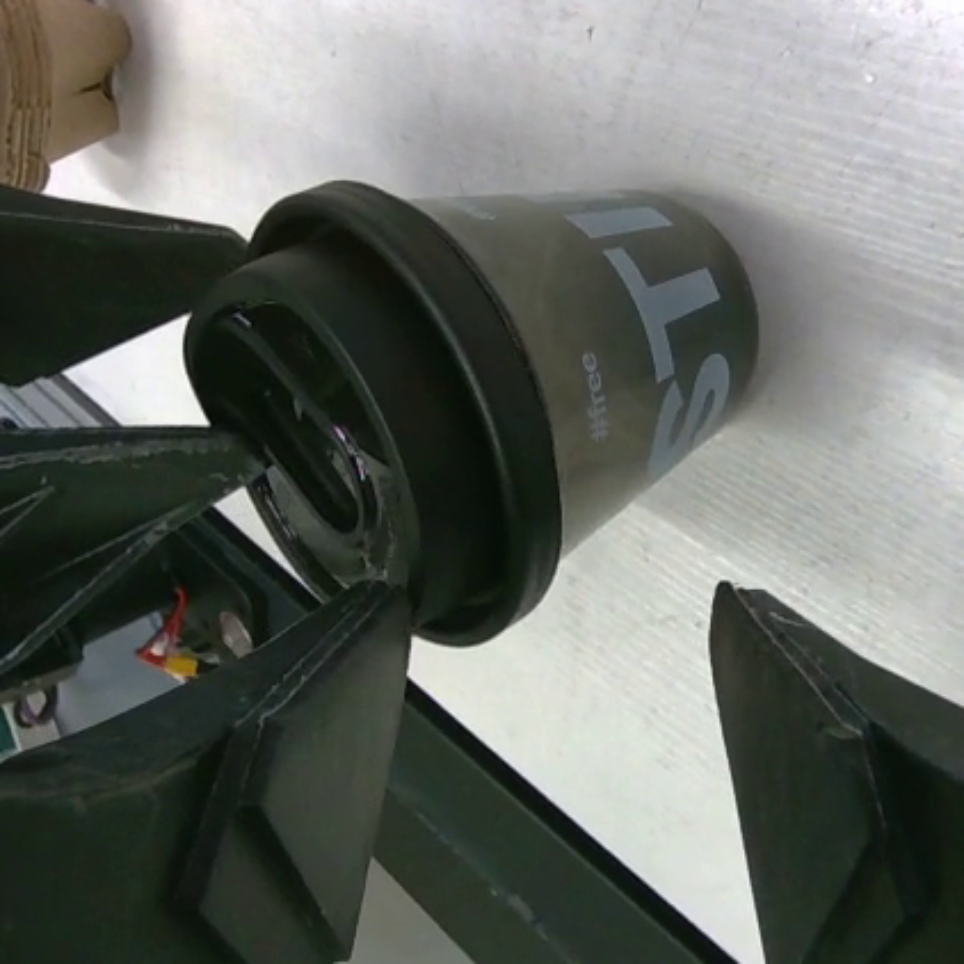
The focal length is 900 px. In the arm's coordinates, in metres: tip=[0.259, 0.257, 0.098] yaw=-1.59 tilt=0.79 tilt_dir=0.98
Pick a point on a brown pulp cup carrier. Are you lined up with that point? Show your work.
Brown pulp cup carrier: at (1, 58)
Spot straight below the gripper: (544, 557)
Offset right in the picture ≈ -0.295 m
Offset up in the picture ≈ 0.062 m
Picture right, in the arm's axes = (cos(yaw), sin(yaw)) = (cos(-1.59), sin(-1.59)) = (-0.019, -1.000)
Picture up, in the arm's axes = (-sin(yaw), cos(yaw)) = (1.000, -0.019)
Move = offset right × picture right + offset up × picture up = -0.295 × (-0.019, -1.000) + 0.062 × (1.000, -0.019) = (0.068, 0.294) m
New position = tip + move = (0.259, 0.257) + (0.068, 0.294) = (0.327, 0.551) m
Distance to move = √(0.068² + 0.294²) = 0.302 m
Lined up (within 0.02 m)? 0.302 ≥ 0.02, so no
